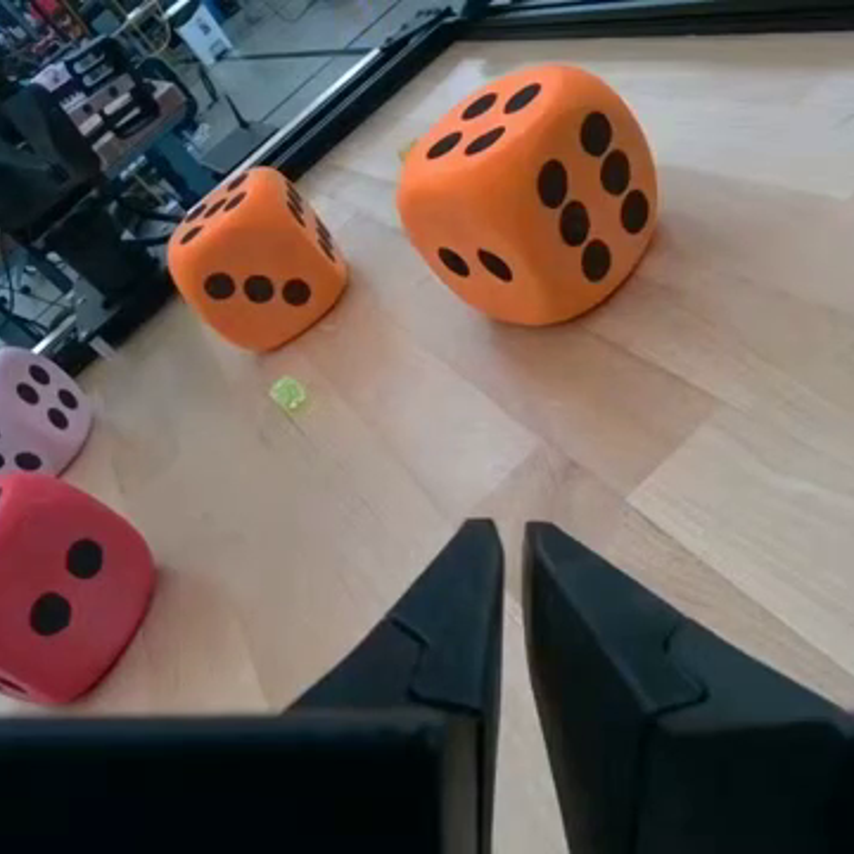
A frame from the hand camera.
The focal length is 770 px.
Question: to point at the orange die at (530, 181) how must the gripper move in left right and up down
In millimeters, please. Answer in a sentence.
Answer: You'd go 20 mm right and 40 mm up.

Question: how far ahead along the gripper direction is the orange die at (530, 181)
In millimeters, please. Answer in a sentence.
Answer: I'd say 199 mm.

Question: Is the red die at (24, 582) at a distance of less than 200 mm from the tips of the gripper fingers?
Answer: No.

